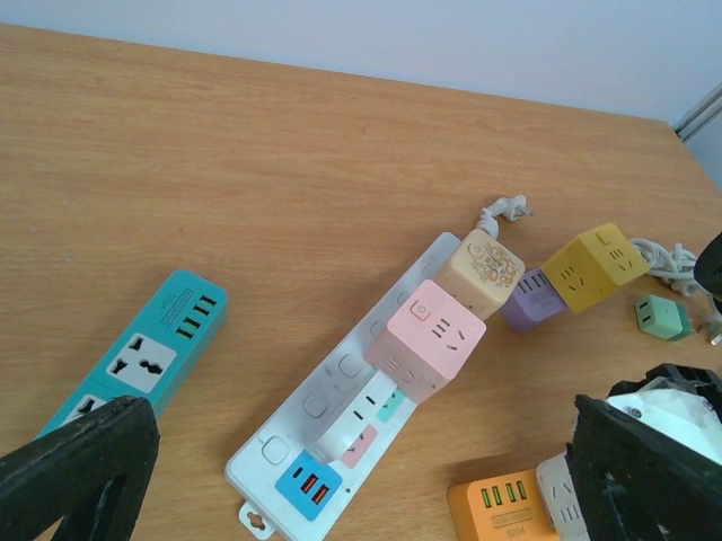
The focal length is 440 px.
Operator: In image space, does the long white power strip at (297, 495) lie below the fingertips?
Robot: Yes.
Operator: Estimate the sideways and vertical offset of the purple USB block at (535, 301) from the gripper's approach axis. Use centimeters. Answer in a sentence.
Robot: The sideways and vertical offset from the gripper's axis to the purple USB block at (535, 301) is 16.8 cm right and 14.6 cm down.
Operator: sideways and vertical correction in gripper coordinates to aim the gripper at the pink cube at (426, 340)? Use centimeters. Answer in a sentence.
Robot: In the end effector's frame, pointing the fingers straight at the pink cube at (426, 340) calls for a shift of 4.4 cm right and 10.7 cm down.
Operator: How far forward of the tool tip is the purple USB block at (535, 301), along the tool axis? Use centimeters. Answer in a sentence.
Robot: Along where the gripper points, the separation between its tips and the purple USB block at (535, 301) is 30.4 cm.
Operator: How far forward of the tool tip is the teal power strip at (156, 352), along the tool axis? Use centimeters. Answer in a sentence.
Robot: Along where the gripper points, the separation between its tips and the teal power strip at (156, 352) is 17.8 cm.
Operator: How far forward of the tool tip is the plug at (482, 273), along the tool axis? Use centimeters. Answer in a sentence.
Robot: Along where the gripper points, the separation between its tips and the plug at (482, 273) is 24.6 cm.
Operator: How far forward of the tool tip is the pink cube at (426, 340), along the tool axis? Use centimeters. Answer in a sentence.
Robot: Along where the gripper points, the separation between its tips and the pink cube at (426, 340) is 18.2 cm.
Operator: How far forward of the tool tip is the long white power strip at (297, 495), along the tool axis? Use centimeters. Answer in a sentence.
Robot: Along where the gripper points, the separation between its tips and the long white power strip at (297, 495) is 12.0 cm.
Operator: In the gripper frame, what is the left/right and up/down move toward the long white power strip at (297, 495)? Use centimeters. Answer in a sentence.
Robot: To center the long white power strip at (297, 495) on the tool axis, the gripper moves 4.2 cm left and 18.5 cm down.
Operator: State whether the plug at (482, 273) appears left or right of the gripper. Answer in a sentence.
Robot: The plug at (482, 273) is positioned to the gripper's right.
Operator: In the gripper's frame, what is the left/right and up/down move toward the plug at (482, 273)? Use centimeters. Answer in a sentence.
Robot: The alignment correction needed for the plug at (482, 273) in the gripper frame is 9.5 cm right and 8.6 cm down.
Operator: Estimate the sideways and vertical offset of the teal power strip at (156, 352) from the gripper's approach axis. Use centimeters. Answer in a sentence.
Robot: The in-plane displacement from the gripper axis to the teal power strip at (156, 352) amounts to 14.5 cm left and 11.6 cm down.
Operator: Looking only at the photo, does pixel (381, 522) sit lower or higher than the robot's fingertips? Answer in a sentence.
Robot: Pixel (381, 522) is lower in the photo.
